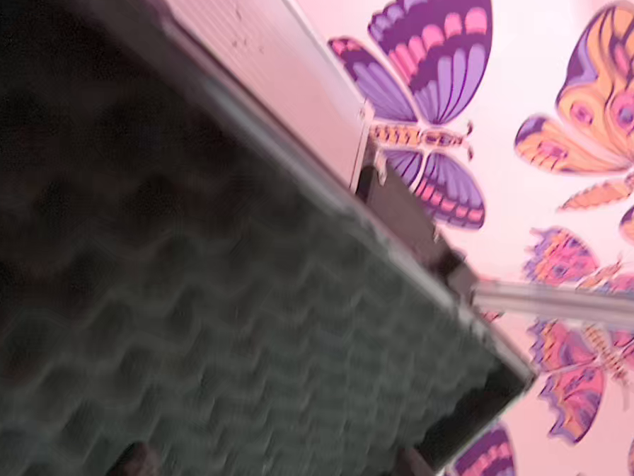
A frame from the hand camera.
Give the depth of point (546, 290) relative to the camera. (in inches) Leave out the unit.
29.9
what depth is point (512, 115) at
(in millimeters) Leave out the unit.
434
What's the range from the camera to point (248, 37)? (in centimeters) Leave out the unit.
25.3
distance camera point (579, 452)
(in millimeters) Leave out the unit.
688
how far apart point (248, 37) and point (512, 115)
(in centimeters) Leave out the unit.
27.7
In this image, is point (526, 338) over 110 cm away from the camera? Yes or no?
No
